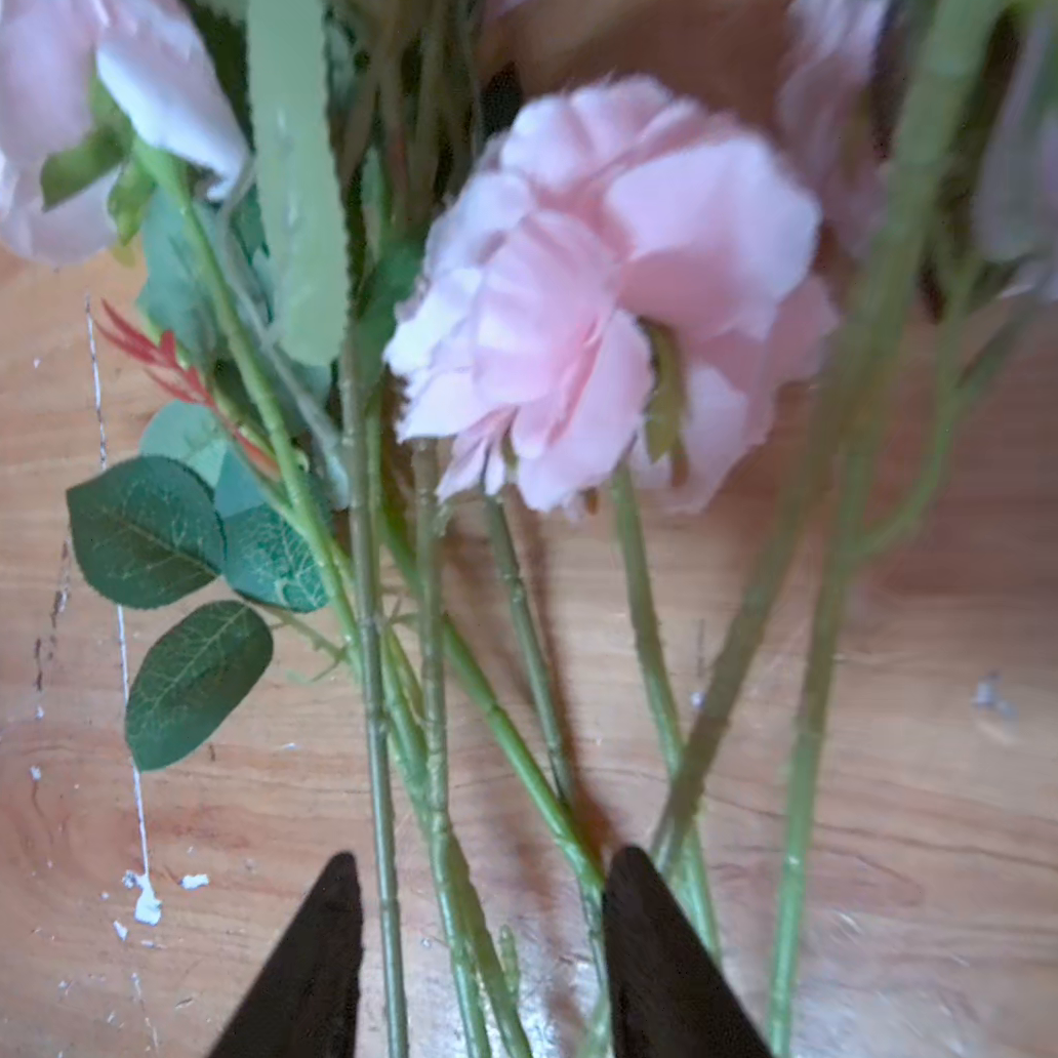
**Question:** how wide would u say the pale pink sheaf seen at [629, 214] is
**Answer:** 0.061 m

